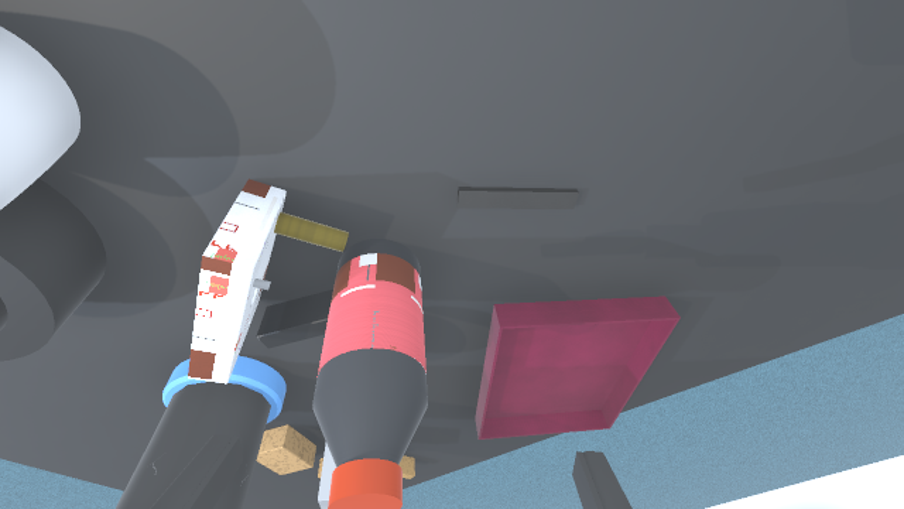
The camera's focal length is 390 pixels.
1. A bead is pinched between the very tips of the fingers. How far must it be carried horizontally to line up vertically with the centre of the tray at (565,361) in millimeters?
235
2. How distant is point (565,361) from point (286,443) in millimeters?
280
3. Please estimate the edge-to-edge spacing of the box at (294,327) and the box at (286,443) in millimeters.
159
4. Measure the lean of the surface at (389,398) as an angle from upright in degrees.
28
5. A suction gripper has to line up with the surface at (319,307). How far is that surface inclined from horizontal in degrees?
90
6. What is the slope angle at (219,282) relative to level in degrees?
0
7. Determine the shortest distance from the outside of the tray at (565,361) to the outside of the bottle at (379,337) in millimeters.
66
